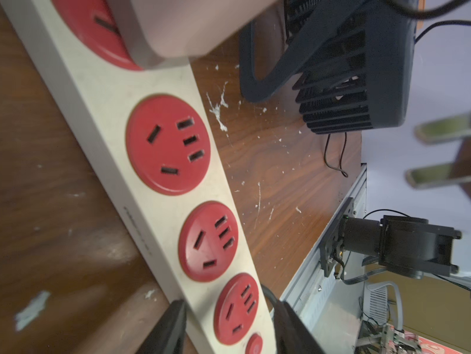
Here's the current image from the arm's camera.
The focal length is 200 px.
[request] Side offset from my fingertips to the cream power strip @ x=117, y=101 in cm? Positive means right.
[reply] -3.8
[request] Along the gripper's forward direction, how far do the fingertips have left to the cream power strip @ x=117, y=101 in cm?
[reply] 1.2
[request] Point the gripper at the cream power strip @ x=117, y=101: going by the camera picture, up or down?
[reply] up
